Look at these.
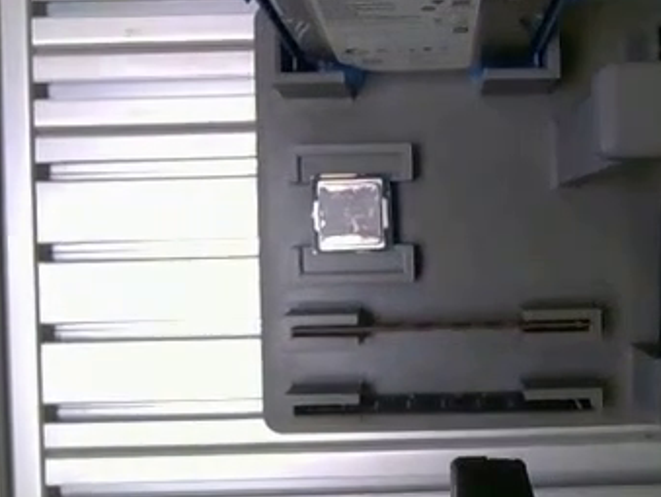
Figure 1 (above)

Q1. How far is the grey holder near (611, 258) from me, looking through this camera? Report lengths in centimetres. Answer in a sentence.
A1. The picture puts the grey holder near (611, 258) at a depth of 35.2 cm.

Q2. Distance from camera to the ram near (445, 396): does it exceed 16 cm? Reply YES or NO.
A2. YES

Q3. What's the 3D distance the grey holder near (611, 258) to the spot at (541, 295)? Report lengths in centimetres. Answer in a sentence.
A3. From the grey holder near (611, 258) to the spot at (541, 295) it is 3.8 cm.

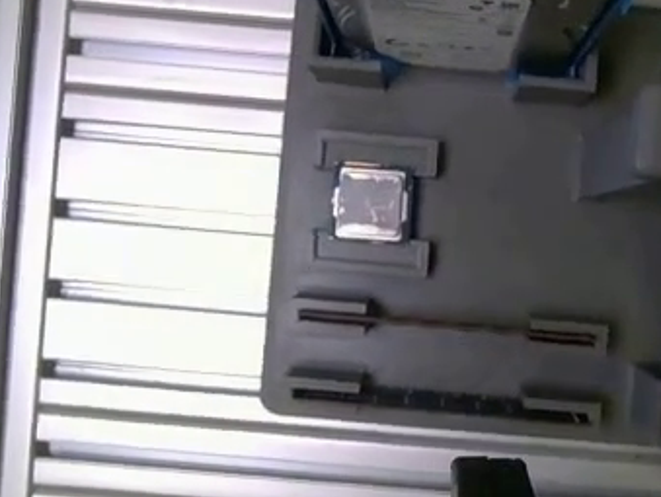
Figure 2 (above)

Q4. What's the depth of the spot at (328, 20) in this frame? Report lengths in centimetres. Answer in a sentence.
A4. Measured from the camera, the spot at (328, 20) is 31.4 cm away.

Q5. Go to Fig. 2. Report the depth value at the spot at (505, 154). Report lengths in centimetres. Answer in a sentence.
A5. Measured from the camera, the spot at (505, 154) is 35.8 cm away.

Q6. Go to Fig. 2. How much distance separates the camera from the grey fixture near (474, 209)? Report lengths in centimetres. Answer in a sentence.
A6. The grey fixture near (474, 209) is at a depth of 36.0 cm.

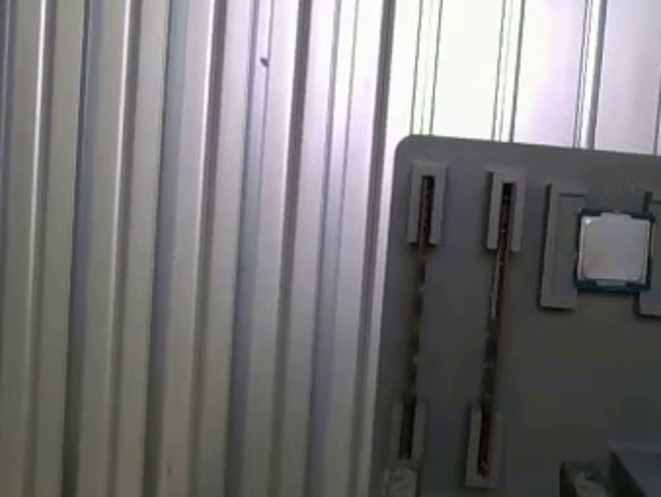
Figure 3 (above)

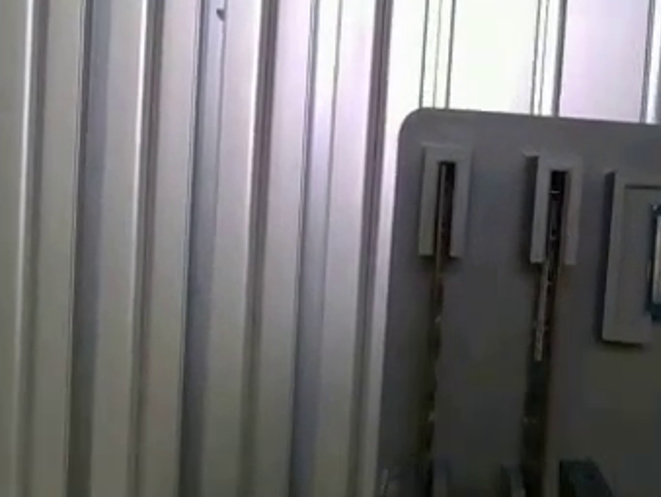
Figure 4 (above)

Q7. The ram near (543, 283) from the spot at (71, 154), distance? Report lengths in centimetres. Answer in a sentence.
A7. The real-world distance between the ram near (543, 283) and the spot at (71, 154) is approximately 17.0 cm.

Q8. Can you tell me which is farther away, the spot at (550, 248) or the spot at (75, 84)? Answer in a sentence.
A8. Of the two, the spot at (550, 248) and the spot at (75, 84), the farther is the spot at (75, 84).

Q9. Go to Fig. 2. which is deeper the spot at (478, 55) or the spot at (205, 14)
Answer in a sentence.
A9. Of the spot at (478, 55) and the spot at (205, 14), the one farther from the camera is the spot at (205, 14).

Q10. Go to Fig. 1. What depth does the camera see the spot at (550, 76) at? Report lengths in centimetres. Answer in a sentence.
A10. From the lens, the spot at (550, 76) is about 31.9 cm away.

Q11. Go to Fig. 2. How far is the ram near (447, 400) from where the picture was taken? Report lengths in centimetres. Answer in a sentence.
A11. The camera is separated from the ram near (447, 400) by 36.1 cm.

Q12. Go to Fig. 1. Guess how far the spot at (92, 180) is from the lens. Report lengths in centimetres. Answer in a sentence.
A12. The z-distance from the camera to the spot at (92, 180) is 39.2 cm.

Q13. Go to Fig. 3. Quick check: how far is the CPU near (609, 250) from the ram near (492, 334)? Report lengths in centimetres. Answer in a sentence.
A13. The vector from the CPU near (609, 250) to the ram near (492, 334) has a length of 6.7 cm.

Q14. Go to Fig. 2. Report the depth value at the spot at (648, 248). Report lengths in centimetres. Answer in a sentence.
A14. The picture puts the spot at (648, 248) at a depth of 35.0 cm.

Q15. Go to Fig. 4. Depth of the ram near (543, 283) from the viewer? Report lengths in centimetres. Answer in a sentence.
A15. The ram near (543, 283) is at a depth of 25.0 cm.

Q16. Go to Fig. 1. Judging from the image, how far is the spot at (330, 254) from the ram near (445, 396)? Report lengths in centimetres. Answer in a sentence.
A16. The estimated distance from the ram near (445, 396) to the spot at (330, 254) is 8.6 cm.

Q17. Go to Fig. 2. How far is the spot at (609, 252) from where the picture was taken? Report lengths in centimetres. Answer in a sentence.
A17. The spot at (609, 252) lies at roughly 35.3 cm from the camera.

